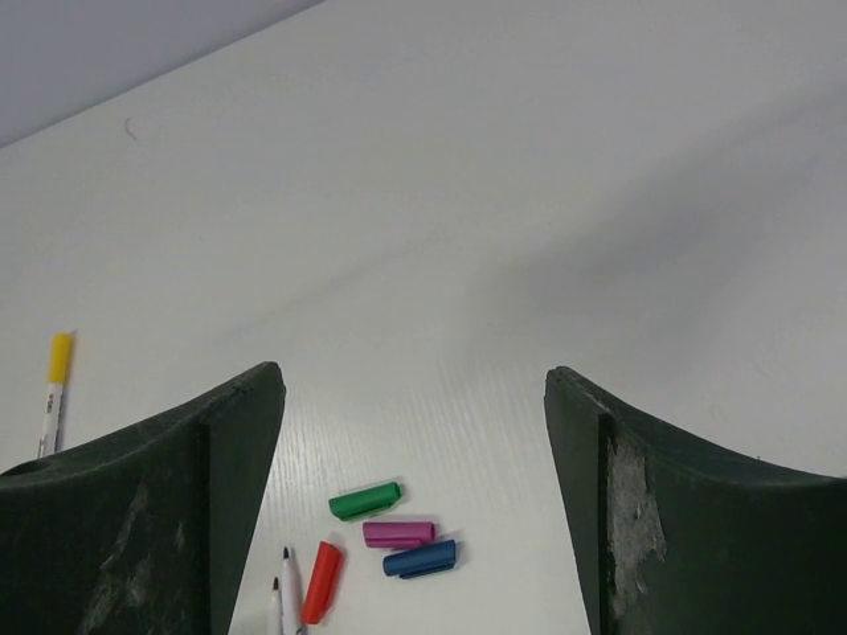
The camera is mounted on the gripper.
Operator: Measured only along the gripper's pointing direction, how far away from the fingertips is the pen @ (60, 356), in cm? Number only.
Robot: 15.1
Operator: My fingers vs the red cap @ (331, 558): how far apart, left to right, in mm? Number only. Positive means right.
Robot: -55
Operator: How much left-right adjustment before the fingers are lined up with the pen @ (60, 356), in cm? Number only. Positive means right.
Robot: -29.5
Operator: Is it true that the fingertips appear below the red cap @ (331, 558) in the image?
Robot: no
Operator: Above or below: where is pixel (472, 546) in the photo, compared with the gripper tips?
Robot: below
